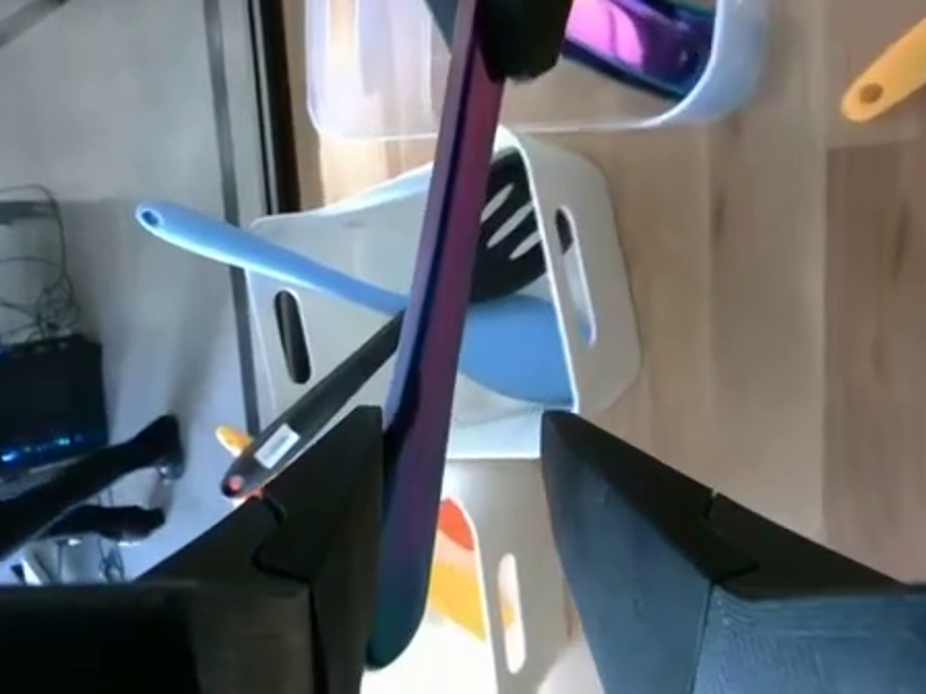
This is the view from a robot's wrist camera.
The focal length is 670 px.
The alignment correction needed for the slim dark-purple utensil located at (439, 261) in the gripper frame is 0.4 cm to the left and 2.8 cm up.
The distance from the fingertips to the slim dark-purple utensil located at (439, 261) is 3.0 cm.
